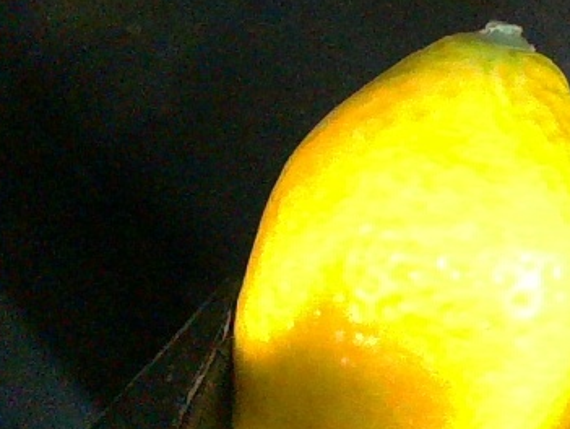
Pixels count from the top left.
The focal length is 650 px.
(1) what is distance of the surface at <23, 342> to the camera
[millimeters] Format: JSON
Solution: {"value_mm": 189}
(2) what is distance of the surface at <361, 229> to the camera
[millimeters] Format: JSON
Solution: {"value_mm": 71}
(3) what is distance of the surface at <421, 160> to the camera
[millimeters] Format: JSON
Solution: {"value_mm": 70}
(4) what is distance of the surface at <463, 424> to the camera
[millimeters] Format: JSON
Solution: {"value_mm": 70}
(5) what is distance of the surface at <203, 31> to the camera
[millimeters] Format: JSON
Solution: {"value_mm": 230}
